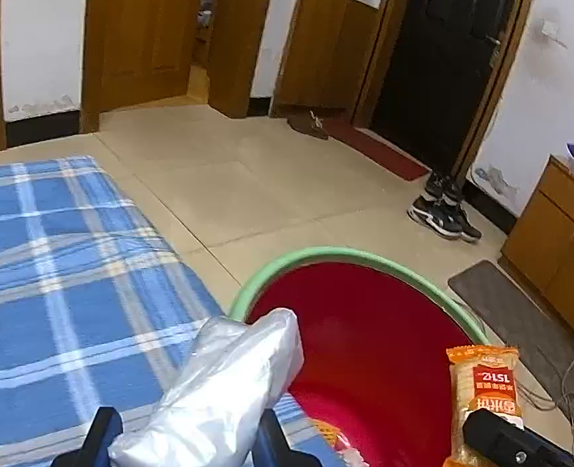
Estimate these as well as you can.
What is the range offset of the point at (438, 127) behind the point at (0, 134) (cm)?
113

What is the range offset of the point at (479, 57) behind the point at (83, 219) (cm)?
189

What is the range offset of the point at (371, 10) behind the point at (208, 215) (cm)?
102

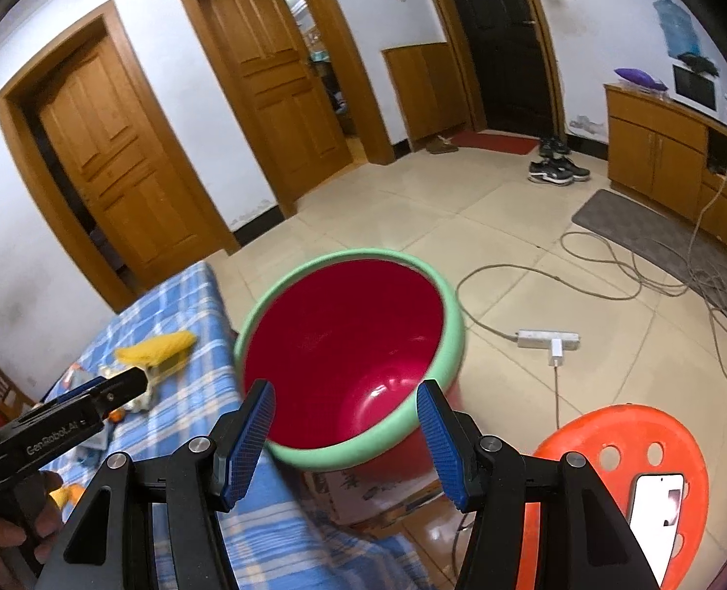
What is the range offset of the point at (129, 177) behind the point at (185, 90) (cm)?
25

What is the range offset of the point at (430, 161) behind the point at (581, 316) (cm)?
123

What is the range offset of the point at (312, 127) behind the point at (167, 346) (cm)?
182

